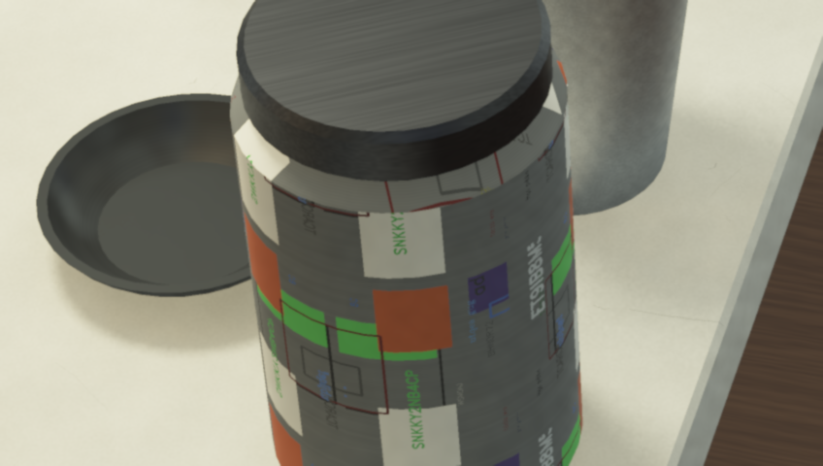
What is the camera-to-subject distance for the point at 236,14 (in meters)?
1.056

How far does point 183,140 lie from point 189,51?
0.154 ft

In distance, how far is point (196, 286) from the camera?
0.951m

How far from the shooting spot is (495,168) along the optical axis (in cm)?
82.6

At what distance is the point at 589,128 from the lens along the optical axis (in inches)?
37.72

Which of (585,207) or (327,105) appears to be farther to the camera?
(585,207)

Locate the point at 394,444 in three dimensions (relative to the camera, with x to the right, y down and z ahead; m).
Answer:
(-0.004, 0.050, 0.874)

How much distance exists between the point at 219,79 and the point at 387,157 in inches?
8.96

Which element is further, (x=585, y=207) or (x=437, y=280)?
(x=585, y=207)

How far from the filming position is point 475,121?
81.4 cm

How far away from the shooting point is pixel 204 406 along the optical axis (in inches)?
37.06

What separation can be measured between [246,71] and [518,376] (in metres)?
0.102

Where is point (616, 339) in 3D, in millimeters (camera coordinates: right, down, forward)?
(53, 28, 949)

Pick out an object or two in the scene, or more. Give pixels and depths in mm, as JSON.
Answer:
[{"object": "bowl", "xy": [150, 198], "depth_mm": 995}]

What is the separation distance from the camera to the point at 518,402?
875 millimetres

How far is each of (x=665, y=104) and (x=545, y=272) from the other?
0.128m

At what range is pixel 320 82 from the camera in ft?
2.708
